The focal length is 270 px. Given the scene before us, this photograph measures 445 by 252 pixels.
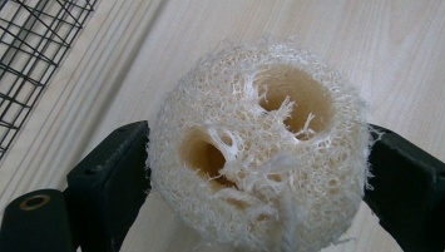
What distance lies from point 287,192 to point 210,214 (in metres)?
0.020

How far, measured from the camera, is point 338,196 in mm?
66

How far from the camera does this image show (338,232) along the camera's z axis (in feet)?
0.215

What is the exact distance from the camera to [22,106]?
152mm

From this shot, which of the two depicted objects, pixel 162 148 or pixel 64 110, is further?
pixel 64 110

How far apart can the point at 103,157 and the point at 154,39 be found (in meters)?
0.108

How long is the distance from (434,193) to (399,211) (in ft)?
0.043

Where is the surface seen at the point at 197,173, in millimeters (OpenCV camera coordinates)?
(-6, 12, 70)

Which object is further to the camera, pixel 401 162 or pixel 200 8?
pixel 200 8

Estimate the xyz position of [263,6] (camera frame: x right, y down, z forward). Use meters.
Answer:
(0.026, -0.074, 0.167)

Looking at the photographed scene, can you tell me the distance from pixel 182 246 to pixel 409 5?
19.9 cm

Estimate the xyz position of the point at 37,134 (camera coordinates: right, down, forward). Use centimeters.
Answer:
(-10.2, 0.5, 15.0)

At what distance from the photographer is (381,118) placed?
15.6 cm

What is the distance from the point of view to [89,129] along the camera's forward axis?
5.97 inches

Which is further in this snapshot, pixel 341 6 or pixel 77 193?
pixel 341 6

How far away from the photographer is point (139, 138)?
87mm

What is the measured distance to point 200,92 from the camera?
0.257 feet

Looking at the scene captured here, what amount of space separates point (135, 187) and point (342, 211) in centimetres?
5.8

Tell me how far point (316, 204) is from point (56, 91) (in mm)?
152

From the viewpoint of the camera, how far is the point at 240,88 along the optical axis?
7.7 centimetres

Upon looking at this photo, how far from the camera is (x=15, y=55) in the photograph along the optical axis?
0.157 m
